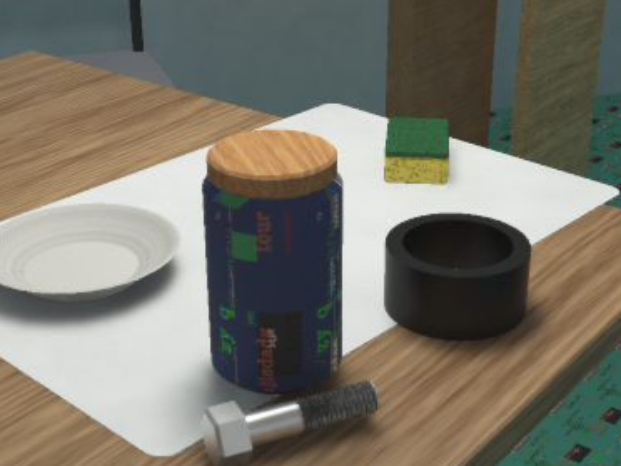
Operator: dist the bolt at 279,421 to point 401,227 in mm?
Robot: 211mm.
Operator: Estimate the depth separation of point 404,126 relative to point 279,187. (Unit: mm)
Robot: 397mm.
Operator: How far apart are point 279,187 and point 404,126 in real space, point to point in mm?
Robot: 417mm.
Operator: At what distance from the camera does the jar at 274,259 appear in mm?
Robot: 644mm.
Operator: What's the camera depth reading for the bolt at 279,421 in mm?
Robot: 632mm.
Operator: depth from camera for point 222,309
(Unit: mm)
Robot: 673mm.
